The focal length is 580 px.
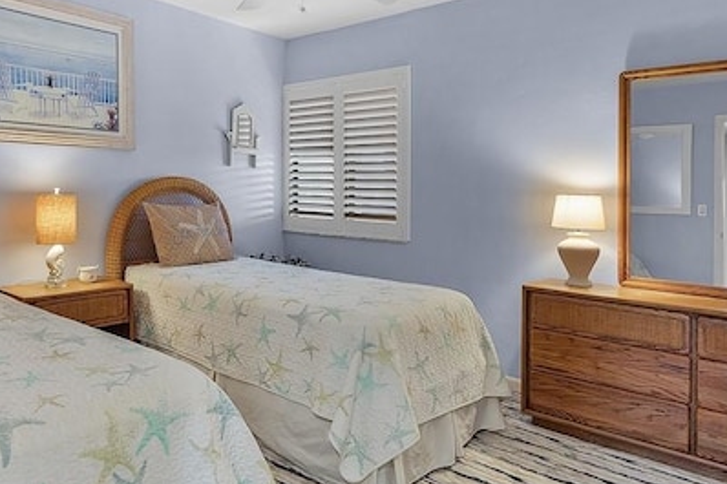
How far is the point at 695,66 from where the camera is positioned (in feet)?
10.7

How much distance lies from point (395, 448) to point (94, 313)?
190cm

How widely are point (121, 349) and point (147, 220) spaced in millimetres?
2219

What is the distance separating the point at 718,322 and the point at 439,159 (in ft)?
6.46

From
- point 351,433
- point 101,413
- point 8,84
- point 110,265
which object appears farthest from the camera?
point 110,265

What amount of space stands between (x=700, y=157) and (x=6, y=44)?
393cm

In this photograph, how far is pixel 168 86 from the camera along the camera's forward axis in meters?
4.07

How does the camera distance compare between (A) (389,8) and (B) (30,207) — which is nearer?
(B) (30,207)

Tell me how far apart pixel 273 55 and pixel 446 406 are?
339 centimetres

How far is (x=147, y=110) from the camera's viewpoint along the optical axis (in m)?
3.94

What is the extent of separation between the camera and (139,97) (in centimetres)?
388

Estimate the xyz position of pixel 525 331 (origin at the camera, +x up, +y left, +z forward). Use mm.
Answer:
(-499, -895, 3459)

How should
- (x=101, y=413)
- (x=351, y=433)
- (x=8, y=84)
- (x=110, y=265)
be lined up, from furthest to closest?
(x=110, y=265), (x=8, y=84), (x=351, y=433), (x=101, y=413)

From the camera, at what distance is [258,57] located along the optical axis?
4776 millimetres

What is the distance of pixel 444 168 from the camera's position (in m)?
4.23

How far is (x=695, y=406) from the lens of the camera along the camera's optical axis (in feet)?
9.75

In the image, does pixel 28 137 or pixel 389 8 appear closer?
pixel 28 137

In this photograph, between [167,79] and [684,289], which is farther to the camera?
[167,79]

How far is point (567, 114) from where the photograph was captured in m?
3.71

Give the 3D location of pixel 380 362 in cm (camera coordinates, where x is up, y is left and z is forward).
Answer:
(-50, -6, 248)

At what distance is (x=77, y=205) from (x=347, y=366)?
220 cm

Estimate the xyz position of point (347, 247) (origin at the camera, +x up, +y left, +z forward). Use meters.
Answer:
(-0.04, 0.15, 4.78)

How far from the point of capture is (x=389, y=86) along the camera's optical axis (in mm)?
4422
